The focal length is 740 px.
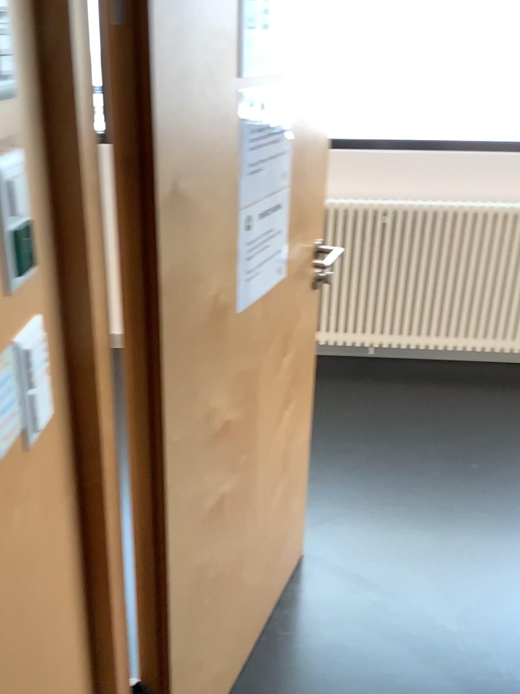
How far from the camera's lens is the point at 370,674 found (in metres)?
1.98

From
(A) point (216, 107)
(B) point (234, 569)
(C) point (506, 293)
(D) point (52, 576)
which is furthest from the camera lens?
(C) point (506, 293)

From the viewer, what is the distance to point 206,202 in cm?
132

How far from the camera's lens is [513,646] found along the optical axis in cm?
209

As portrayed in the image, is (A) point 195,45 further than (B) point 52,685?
Yes

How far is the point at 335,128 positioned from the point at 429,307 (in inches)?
77.2

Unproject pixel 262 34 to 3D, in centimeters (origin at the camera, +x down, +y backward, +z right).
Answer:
(-59, -142, 0)

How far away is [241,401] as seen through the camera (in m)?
1.66

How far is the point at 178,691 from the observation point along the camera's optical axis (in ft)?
5.23

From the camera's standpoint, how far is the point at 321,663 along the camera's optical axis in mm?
2008

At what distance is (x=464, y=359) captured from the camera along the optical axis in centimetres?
385

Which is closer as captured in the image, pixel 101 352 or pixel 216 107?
pixel 101 352

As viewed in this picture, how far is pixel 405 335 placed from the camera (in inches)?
151

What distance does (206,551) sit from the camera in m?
1.61

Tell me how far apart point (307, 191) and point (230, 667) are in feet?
4.03

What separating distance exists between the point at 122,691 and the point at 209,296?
0.76 metres

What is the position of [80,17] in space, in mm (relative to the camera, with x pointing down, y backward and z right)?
(-417, -941, -227)

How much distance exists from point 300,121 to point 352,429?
1779 millimetres

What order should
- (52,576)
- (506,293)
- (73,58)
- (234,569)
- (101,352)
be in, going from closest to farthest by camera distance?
(73,58) → (52,576) → (101,352) → (234,569) → (506,293)

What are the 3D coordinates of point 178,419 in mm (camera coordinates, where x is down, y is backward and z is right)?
(134, -1374, -152)

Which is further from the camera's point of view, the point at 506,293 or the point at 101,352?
the point at 506,293

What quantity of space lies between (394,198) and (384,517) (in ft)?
5.34

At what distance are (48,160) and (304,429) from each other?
138cm
